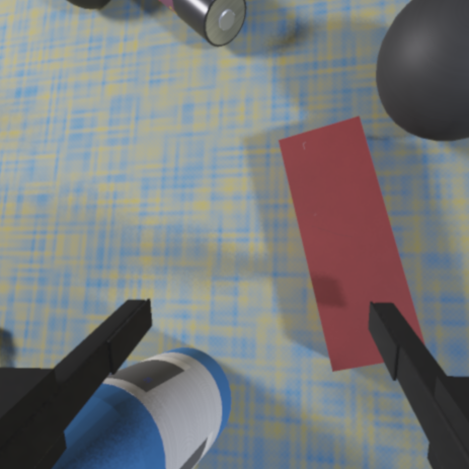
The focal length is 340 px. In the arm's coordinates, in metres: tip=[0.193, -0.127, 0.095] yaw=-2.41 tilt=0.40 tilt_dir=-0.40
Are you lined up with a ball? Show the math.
Ball: at (461, 60)
Where the gripper would land: (280, 305)
Error right in the image: about 0.078 m
Error up in the image: about 0.094 m
Image right, in the arm's axes = (cos(yaw), sin(yaw)) = (cos(-2.41), sin(-2.41)) = (-0.744, -0.668)
Image up, in the arm's axes = (-sin(yaw), cos(yaw)) = (0.668, -0.744)
Move = error right * image right + error up * image up = 0.078 * (-0.744, -0.668) + 0.094 * (0.668, -0.744) = (0.005, -0.122) m
Target = tip + move = (0.193, -0.127) + (0.005, -0.122) = (0.198, -0.249) m
Length of the move = sqrt(0.005^2 + (-0.122)^2) = 0.122 m
Lined up (within 0.02 m)? 0.122 >= 0.02, so no
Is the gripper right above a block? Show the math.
Block: at (345, 238)
Where the gripper would land: (280, 305)
Error right in the image: about 0.036 m
Error up in the image: about 0.034 m
Image right, in the arm's axes = (cos(yaw), sin(yaw)) = (cos(-2.41), sin(-2.41)) = (-0.744, -0.668)
Image up, in the arm's axes = (-sin(yaw), cos(yaw)) = (0.668, -0.744)
Move = error right * image right + error up * image up = 0.036 * (-0.744, -0.668) + 0.034 * (0.668, -0.744) = (-0.004, -0.049) m
Target = tip + move = (0.193, -0.127) + (-0.004, -0.049) = (0.189, -0.176) m
Length of the move = sqrt((-0.004)^2 + (-0.049)^2) = 0.049 m
Lined up (within 0.02 m)? 0.049 >= 0.02, so no
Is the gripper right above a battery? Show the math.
Battery: at (207, 10)
Where the gripper would land: (280, 305)
Error right in the image: about -0.037 m
Error up in the image: about 0.161 m
Image right, in the arm's axes = (cos(yaw), sin(yaw)) = (cos(-2.41), sin(-2.41)) = (-0.744, -0.668)
Image up, in the arm's axes = (-sin(yaw), cos(yaw)) = (0.668, -0.744)
Move = error right * image right + error up * image up = -0.037 * (-0.744, -0.668) + 0.161 * (0.668, -0.744) = (0.135, -0.095) m
Target = tip + move = (0.193, -0.127) + (0.135, -0.095) = (0.328, -0.222) m
Length of the move = sqrt(0.135^2 + (-0.095)^2) = 0.165 m
Lined up (within 0.02 m)? 0.165 >= 0.02, so no
